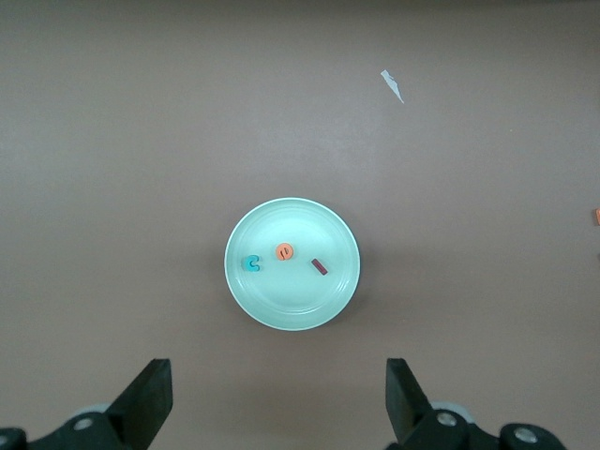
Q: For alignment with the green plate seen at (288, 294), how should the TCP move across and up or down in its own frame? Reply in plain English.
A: You'd move 0.013 metres to the left and 0.072 metres down.
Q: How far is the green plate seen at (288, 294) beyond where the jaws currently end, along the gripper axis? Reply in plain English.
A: The green plate is 0.385 metres ahead.
